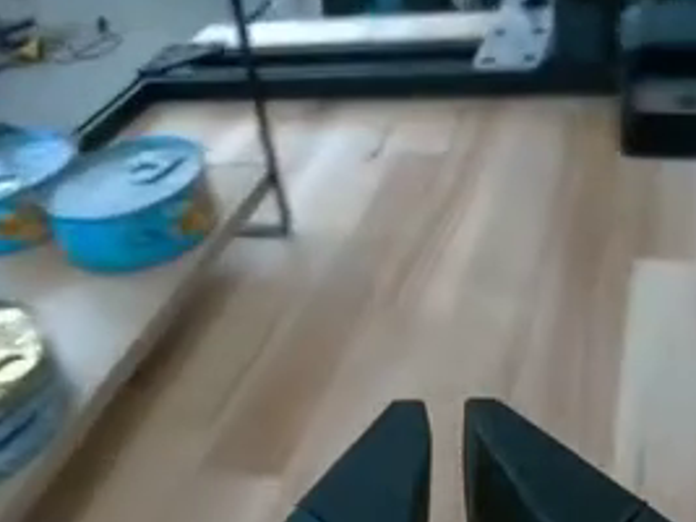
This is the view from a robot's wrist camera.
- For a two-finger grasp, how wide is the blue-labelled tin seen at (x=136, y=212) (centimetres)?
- roughly 8 cm
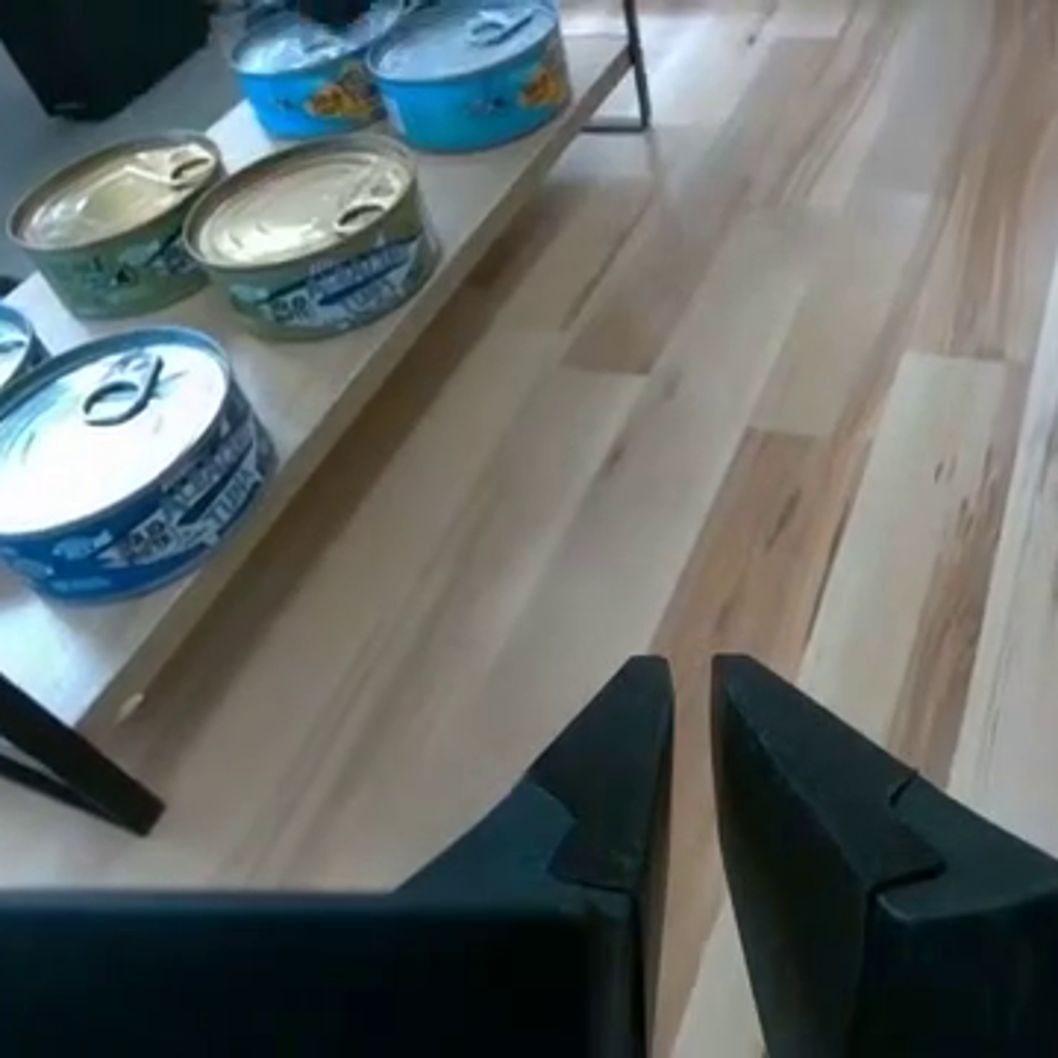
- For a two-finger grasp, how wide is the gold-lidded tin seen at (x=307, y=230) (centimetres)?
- roughly 8 cm
